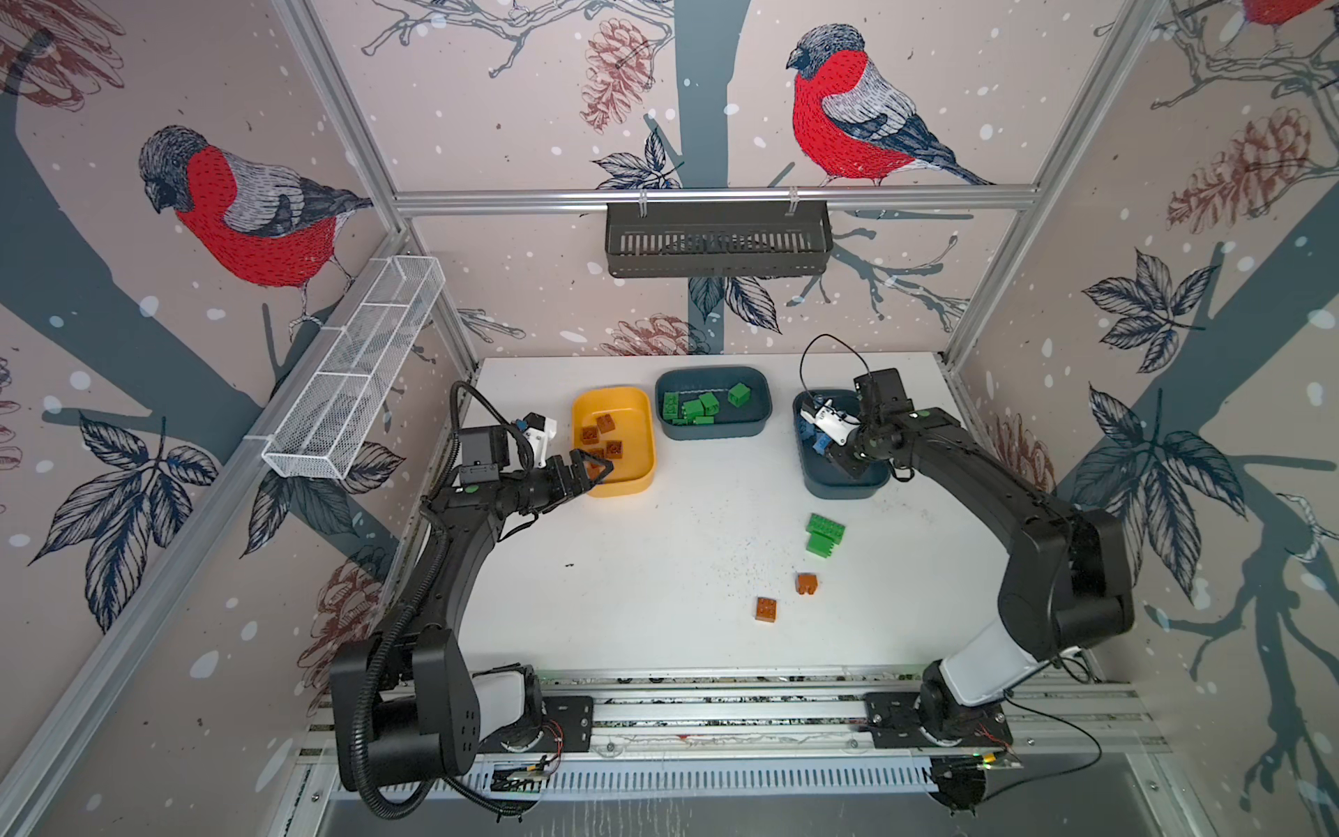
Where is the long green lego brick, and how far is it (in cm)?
(671, 399), 114.4 cm
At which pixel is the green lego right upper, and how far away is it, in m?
(824, 526), 0.942 m
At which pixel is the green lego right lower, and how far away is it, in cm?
(819, 545), 92.6 cm
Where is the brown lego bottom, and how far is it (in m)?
(766, 609), 0.840 m
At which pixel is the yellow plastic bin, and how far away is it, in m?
(616, 423), 1.116 m
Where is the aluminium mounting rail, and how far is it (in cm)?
(729, 716), 76.0 cm
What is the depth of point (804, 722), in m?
0.758
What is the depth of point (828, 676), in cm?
80.9
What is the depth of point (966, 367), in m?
1.266
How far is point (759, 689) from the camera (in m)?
0.804
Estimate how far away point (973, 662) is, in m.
0.597
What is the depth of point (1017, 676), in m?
0.552
